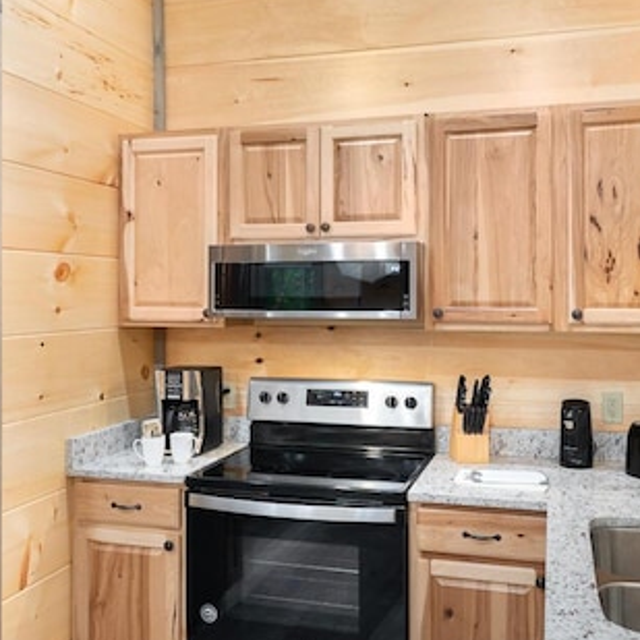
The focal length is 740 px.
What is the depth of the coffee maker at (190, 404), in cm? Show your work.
Endpoints: (197, 366), (198, 453)
Actual size: about 31.9 cm
Size in pixels = sqrt((198 - 197)^2 + (453 - 366)^2) = 87 px
Distance = focal length * actual size / size in pixels = 740 * 31.9 / 87 = 271.3 cm
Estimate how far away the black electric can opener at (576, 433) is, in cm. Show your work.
Endpoints: (577, 398), (576, 469)
Actual size: about 23.9 cm
Size in pixels = sqrt((577 - 576)^2 + (469 - 398)^2) = 71 px
Distance = focal length * actual size / size in pixels = 740 * 23.9 / 71 = 249.1 cm
